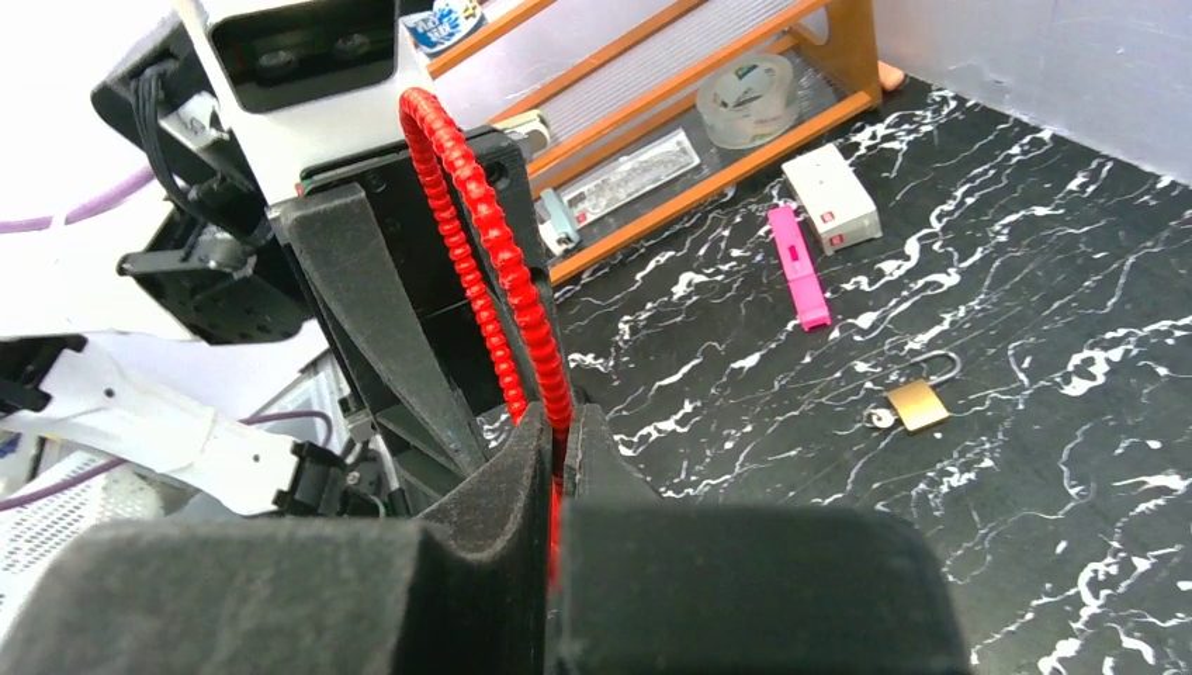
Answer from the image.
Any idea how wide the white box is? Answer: approximately 56 millimeters
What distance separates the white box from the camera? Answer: approximately 594 millimeters
